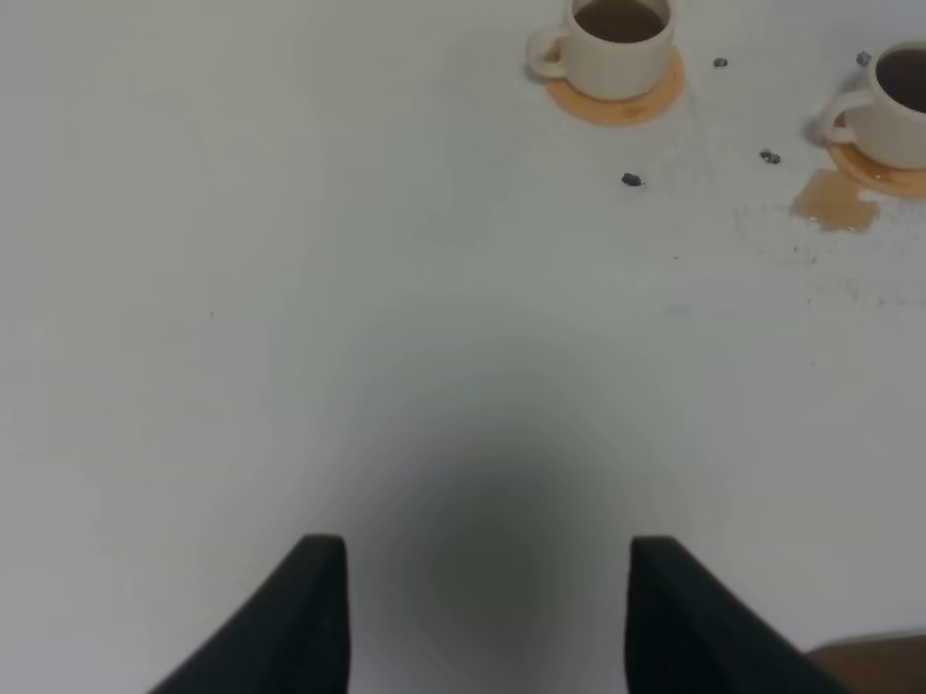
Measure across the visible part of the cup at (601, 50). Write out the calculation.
True size ≈ 7.4 cm
Endpoints: (527, 50), (672, 50)
Size in the image = 672 − 527 = 145 px
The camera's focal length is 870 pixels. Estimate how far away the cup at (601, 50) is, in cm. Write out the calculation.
Distance = focal length × true size ÷ size in the image = 870 × 7.4 ÷ 145 = 44.4 cm
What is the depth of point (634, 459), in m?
0.362
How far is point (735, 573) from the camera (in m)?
0.338
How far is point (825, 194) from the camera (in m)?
0.432
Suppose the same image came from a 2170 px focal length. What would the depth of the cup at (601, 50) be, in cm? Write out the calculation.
Distance = focal length × true size ÷ size in the image = 2170 × 7.4 ÷ 145 = 110.7 cm
